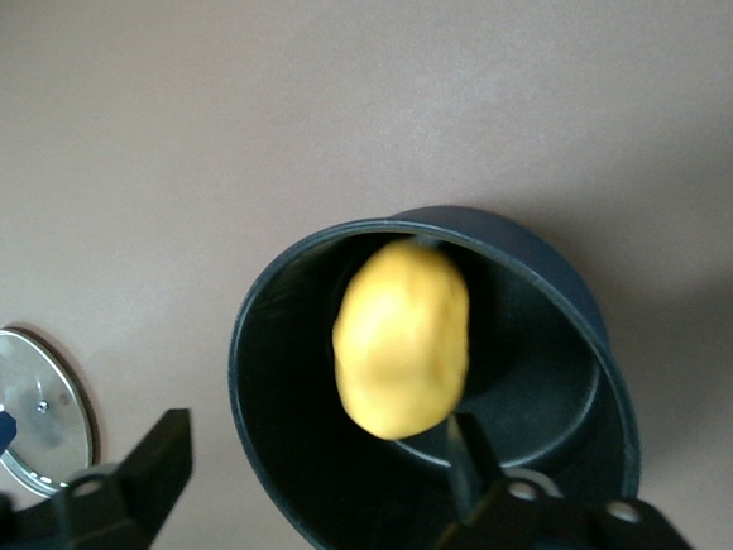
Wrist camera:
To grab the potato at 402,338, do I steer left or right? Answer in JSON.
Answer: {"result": "right"}
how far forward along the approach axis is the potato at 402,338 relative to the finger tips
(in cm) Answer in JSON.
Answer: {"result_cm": 4}
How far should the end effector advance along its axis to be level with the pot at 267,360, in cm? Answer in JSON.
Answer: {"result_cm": 8}
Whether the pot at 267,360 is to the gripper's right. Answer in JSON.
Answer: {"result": false}
